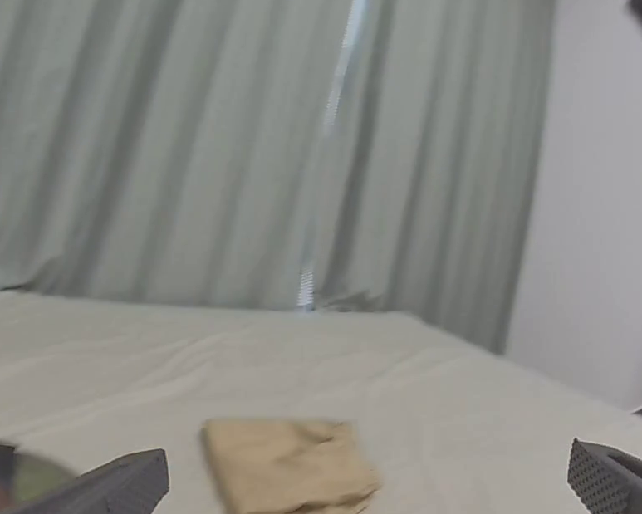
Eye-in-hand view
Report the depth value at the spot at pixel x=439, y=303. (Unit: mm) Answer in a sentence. In this image, the depth of the spot at pixel x=439, y=303 is roughly 2067 mm.
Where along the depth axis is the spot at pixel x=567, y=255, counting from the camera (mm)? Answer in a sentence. Relative to the camera, the spot at pixel x=567, y=255 sits at a depth of 2090 mm.
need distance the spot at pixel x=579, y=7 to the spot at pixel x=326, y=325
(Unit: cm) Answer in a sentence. The straight-line distance between the spot at pixel x=579, y=7 and the spot at pixel x=326, y=325 is 233.1 cm.
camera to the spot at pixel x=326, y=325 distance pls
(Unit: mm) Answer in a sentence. From the lens, the spot at pixel x=326, y=325 is about 1570 mm away.
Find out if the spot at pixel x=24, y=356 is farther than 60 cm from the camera Yes
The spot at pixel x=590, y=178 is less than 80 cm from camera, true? No
